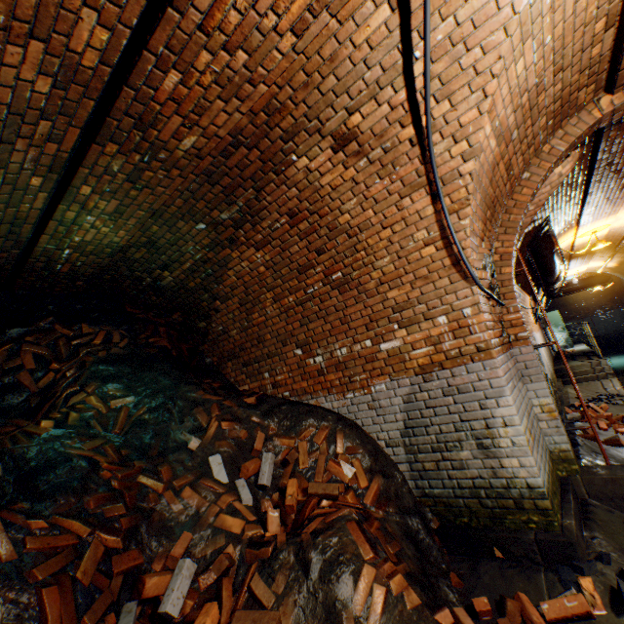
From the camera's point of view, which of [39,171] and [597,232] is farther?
[597,232]

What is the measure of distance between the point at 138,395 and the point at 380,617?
338 cm

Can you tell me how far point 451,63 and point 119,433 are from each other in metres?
4.81

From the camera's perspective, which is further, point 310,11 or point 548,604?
point 548,604

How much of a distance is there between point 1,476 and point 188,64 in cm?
324

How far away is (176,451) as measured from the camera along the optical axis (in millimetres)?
3299

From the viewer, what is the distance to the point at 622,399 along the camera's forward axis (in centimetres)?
824

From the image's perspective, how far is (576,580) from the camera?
2.44 meters

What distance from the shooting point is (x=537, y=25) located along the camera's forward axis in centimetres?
235

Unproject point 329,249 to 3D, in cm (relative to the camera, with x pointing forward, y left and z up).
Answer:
(377, -21, 76)

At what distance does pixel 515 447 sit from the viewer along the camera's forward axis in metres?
2.96

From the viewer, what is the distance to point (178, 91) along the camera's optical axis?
90.0 inches

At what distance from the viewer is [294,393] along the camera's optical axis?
15.2ft

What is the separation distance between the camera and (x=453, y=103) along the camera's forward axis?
8.45 ft

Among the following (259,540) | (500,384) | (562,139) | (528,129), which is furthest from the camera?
(562,139)

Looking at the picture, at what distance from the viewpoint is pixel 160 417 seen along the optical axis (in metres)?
3.65

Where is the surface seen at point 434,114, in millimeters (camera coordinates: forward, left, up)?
(2656, -1042, 1681)

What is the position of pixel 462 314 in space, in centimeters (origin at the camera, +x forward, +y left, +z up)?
(323, -156, -3)

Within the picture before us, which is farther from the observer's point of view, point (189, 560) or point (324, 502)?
point (324, 502)

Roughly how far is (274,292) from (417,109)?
270cm

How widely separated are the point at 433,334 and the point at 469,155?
1.76m

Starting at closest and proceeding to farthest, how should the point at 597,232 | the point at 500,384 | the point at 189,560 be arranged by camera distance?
the point at 189,560 < the point at 500,384 < the point at 597,232

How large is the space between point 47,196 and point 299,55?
107 inches
